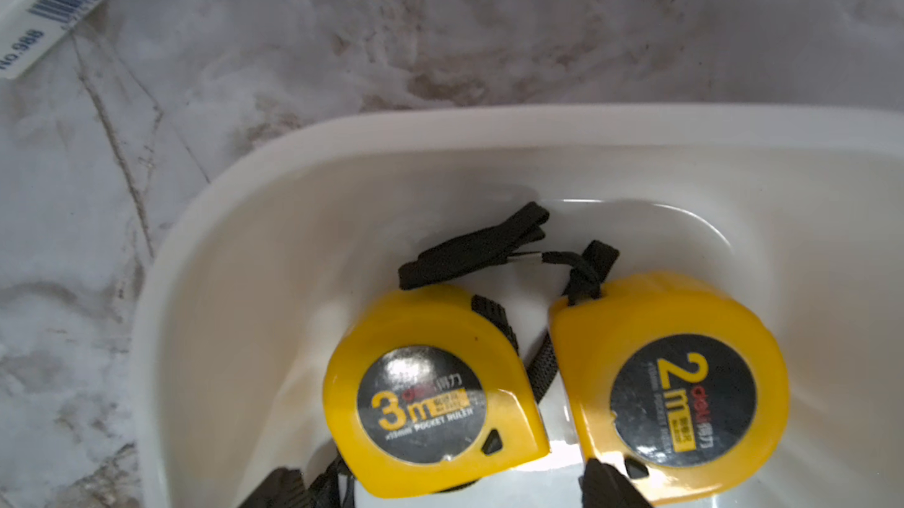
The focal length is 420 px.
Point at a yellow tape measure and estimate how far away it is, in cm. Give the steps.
Position in the image: (673, 370)
Opposite edges: (573, 412), (781, 355)
Size in pixels = √((781 - 573)² + (412 - 355)²) = 216 px
Real size ≈ 5.3 cm
Depth = focal length × real size / size in pixels = 420 × 5.3 / 216 = 10.3 cm
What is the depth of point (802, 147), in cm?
6.0
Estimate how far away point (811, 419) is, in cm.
11.8
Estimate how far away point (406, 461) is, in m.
0.12
